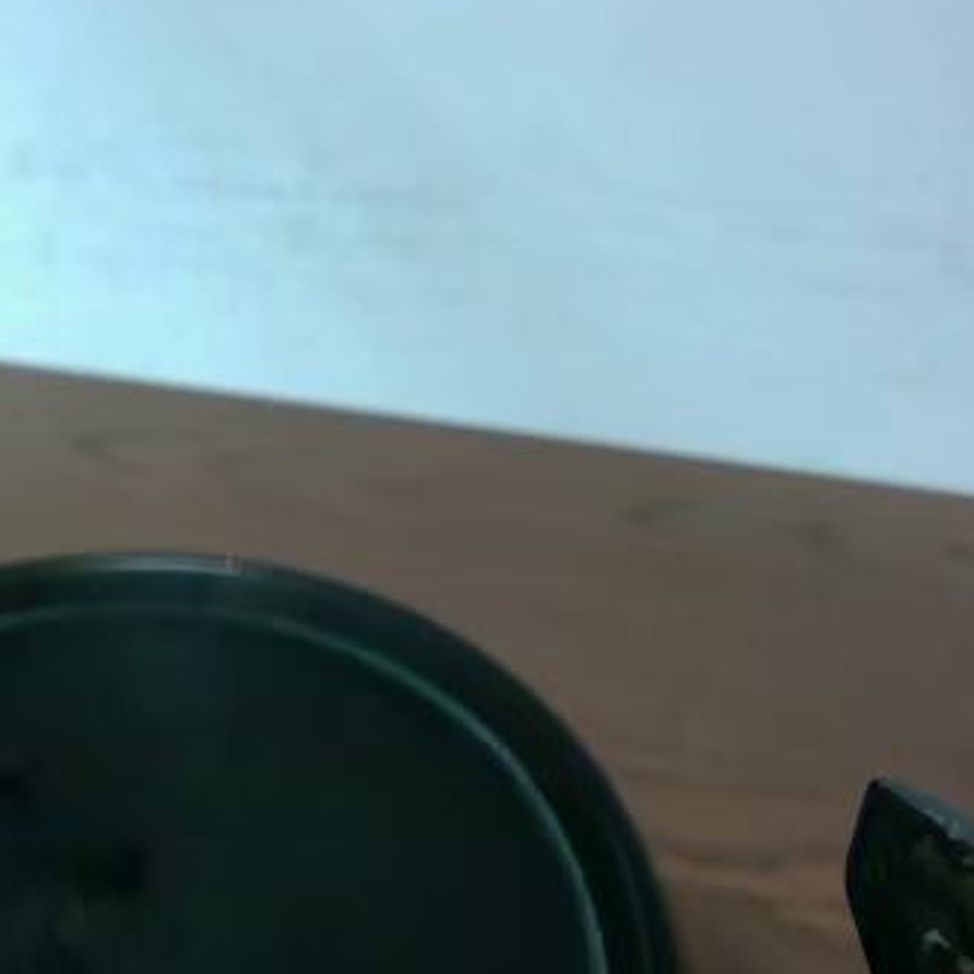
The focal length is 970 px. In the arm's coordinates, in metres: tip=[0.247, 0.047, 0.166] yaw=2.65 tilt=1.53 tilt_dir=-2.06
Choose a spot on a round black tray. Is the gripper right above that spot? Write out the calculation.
Round black tray: pixel (265, 832)
Going straight down, the gripper lands: below the image
Error right in the image ≈ -0.032 m
Error up in the image ≈ 0.166 m
Image right, in the arm's axes = (cos(yaw), sin(yaw)) = (cos(2.65), sin(2.65)) = (-0.882, 0.472)
Image up, in the arm's axes = (-sin(yaw), cos(yaw)) = (-0.472, -0.882)
Move = error right × image right + error up × image up = -0.032 × (-0.882, 0.472) + 0.166 × (-0.472, -0.882) = (-0.050, -0.162) m
Target = tip + move = (0.247, 0.047) + (-0.050, -0.162) = (0.197, -0.115) m
Length of the move = √((-0.050)² + (-0.162)²) = 0.170 m
Lined up (within 0.02 m)? 0.170 ≥ 0.02, so no
